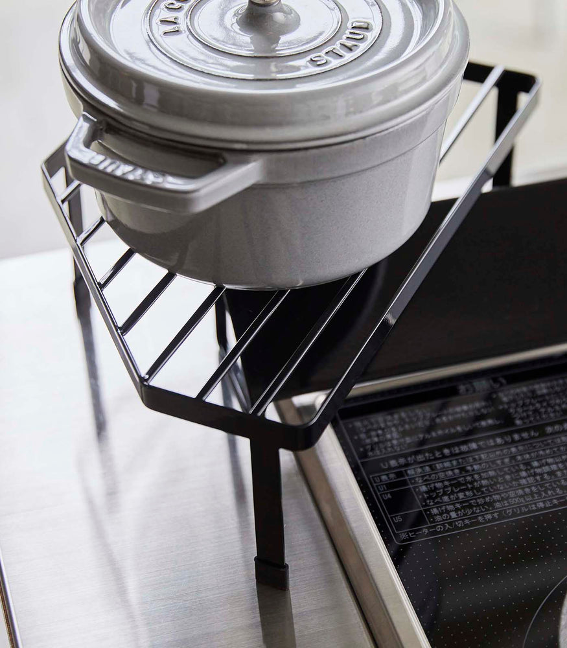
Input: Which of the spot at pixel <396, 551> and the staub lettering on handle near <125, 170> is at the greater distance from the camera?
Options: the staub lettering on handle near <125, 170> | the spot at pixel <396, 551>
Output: the spot at pixel <396, 551>
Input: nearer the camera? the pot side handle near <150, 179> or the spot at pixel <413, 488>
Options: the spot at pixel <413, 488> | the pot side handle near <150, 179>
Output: the pot side handle near <150, 179>
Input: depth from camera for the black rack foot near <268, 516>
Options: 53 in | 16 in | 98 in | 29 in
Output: 29 in
